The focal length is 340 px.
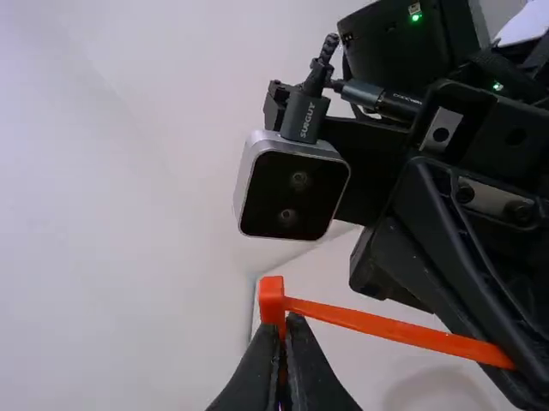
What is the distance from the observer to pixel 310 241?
15.1 centimetres

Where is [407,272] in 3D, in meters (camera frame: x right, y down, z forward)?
(0.044, 0.023, 0.119)

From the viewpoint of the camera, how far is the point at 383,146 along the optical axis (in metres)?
0.147

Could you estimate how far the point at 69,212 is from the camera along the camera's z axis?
51.2 centimetres

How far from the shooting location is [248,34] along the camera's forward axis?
0.769 m

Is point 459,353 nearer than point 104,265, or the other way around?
point 459,353

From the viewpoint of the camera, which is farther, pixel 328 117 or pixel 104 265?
pixel 104 265

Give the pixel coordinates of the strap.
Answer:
[386, 325]

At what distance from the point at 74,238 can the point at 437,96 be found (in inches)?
20.78

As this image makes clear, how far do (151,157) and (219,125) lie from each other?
0.188 metres

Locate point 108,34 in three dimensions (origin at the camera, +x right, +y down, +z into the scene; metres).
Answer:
(-0.401, -0.403, 0.766)

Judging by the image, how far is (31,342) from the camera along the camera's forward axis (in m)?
0.369

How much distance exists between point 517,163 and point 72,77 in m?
0.828

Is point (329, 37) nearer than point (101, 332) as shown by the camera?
Yes

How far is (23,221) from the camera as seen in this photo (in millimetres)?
437

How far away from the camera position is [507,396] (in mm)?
77

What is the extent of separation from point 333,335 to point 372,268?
566mm

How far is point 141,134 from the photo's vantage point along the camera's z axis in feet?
2.784
